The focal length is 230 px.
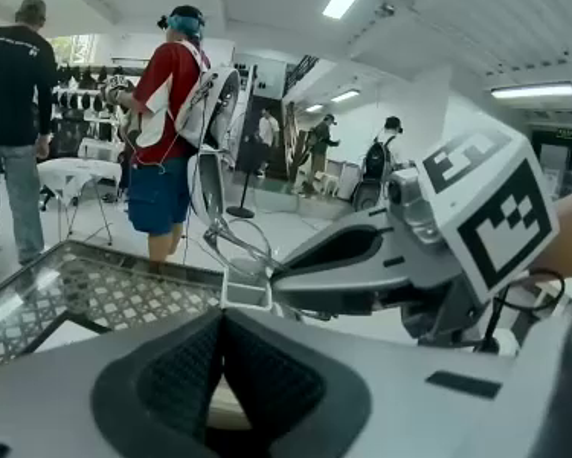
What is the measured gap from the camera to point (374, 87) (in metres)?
4.34

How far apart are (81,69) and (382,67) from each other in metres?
4.72

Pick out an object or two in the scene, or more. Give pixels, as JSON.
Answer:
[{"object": "lifted glasses", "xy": [244, 243]}]

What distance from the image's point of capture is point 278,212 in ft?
12.20

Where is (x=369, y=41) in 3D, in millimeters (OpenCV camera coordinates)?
(1259, -2342, 2495)

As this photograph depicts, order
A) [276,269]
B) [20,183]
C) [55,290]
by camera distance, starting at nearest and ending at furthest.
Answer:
[276,269] < [55,290] < [20,183]

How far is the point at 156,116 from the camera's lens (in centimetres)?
83.1

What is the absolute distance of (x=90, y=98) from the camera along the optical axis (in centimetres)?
214.6

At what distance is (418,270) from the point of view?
0.14 m

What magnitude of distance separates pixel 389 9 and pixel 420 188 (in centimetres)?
259.0

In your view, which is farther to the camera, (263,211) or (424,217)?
(263,211)

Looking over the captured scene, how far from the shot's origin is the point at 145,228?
104.2 centimetres

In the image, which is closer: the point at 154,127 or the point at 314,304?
the point at 314,304

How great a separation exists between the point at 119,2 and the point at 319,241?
4.21 meters

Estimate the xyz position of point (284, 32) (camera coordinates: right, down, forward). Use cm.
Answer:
(16.4, -292.2, 280.4)

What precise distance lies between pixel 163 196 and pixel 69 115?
2.43 metres

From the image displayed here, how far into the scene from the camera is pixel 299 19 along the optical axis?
8.085ft

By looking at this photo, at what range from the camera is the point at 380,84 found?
426.6 centimetres
